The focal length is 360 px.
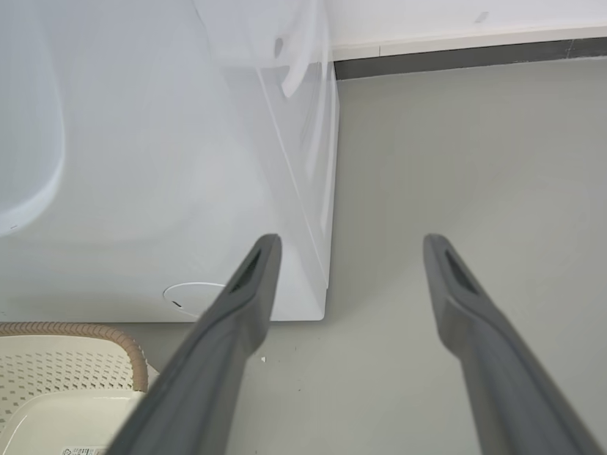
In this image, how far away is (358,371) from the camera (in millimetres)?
433

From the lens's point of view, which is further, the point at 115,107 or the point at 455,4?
the point at 455,4

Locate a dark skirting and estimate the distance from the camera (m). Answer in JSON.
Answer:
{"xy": [503, 50], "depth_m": 0.709}

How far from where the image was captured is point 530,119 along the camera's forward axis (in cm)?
62.3

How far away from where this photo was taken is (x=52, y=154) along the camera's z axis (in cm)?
27.6

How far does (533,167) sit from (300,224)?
1.473ft

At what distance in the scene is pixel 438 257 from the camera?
0.314ft

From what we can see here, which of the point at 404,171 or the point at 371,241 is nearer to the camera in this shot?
the point at 371,241

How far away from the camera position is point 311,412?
418 millimetres

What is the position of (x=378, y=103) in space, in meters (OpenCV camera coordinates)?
(0.158, -0.262, 0.744)

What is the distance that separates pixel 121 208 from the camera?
0.29 meters

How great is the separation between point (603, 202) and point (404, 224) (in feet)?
1.00

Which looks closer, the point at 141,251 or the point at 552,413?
the point at 552,413

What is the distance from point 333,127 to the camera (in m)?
0.66

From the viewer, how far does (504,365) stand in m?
0.07

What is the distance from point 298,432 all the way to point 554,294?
0.36 m

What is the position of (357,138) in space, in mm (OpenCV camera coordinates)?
(105, -175, 695)

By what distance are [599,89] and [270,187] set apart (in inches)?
29.23
